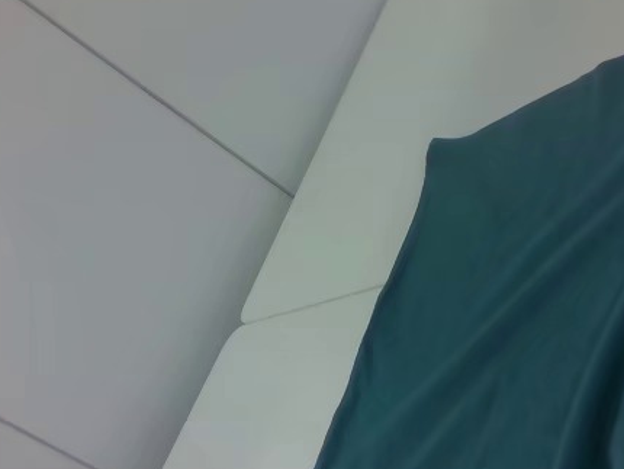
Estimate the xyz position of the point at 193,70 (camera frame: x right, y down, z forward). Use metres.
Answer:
(-0.141, -0.195, 1.049)

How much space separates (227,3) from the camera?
42.50 inches

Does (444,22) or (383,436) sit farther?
(444,22)

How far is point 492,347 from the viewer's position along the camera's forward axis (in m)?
0.56

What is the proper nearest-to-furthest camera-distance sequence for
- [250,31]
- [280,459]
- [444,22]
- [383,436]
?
1. [383,436]
2. [280,459]
3. [444,22]
4. [250,31]

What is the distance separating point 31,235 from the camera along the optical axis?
3.088 feet

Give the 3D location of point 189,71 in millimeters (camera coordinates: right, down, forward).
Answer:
(-145, -192, 1046)

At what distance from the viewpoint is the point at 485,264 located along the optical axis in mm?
622

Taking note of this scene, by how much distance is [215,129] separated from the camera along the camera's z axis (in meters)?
1.05

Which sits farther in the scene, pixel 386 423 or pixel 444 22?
pixel 444 22

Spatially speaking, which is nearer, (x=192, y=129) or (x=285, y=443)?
(x=285, y=443)

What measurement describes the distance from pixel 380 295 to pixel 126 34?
495 mm

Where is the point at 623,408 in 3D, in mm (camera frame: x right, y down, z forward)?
(151, 85, 432)

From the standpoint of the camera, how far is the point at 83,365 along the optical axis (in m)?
0.95

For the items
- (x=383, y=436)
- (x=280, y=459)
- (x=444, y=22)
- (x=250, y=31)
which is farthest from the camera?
(x=250, y=31)

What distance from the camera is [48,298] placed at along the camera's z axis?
942mm

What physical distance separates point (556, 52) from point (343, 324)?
0.28m

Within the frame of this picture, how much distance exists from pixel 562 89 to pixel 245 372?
404mm

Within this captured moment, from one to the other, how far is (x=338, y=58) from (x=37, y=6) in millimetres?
378

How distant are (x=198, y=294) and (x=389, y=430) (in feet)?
1.52

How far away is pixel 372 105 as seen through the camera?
3.300 feet

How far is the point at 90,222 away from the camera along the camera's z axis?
0.97m

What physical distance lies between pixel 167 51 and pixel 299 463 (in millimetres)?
554
